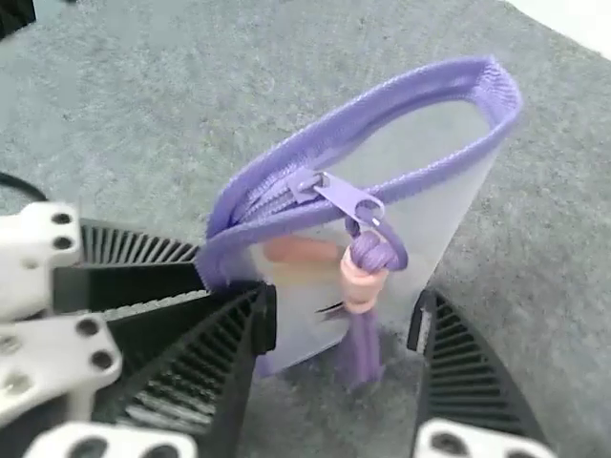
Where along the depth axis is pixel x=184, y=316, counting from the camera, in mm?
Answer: 146 millimeters.
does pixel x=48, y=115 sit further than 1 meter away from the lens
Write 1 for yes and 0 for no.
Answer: 0
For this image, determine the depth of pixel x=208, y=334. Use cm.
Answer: 10.3 centimeters.
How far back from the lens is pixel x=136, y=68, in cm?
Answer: 46.4 centimeters.
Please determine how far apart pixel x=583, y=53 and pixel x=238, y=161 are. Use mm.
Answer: 356 millimeters.
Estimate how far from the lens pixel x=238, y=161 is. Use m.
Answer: 0.397 meters.
